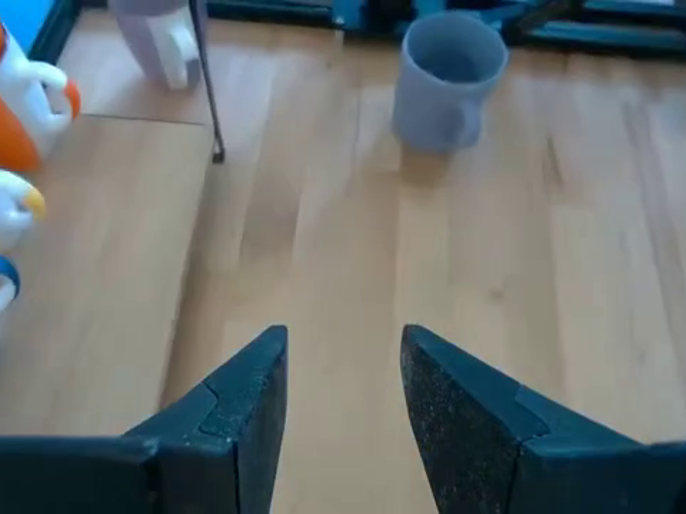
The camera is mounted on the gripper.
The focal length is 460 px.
Counting pixel columns from the left edge, does the bluish-grey mug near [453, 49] come before the middle column?
A. yes
B. no

B

Someone directly in front of the camera, looking back at it, wants to face the bluish-grey mug. Should they turn right or left?
A. right
B. left

B

